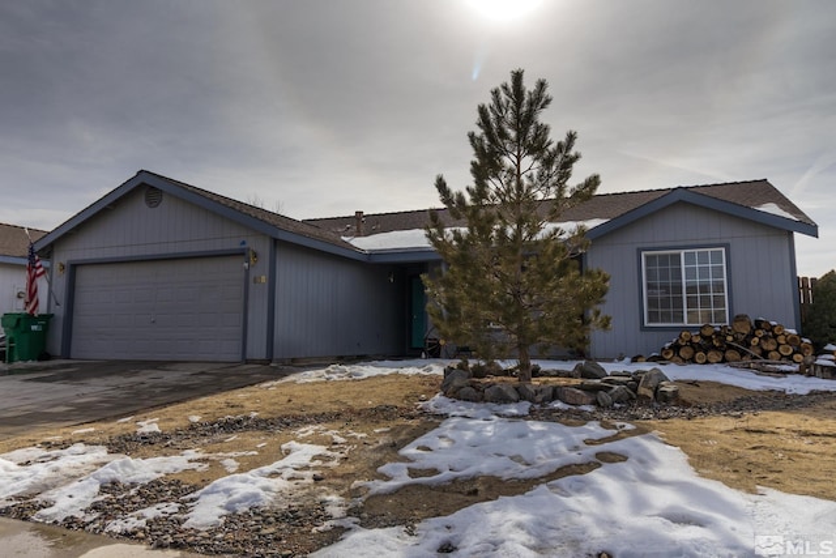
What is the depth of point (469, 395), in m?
6.21
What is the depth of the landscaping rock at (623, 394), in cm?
600.4
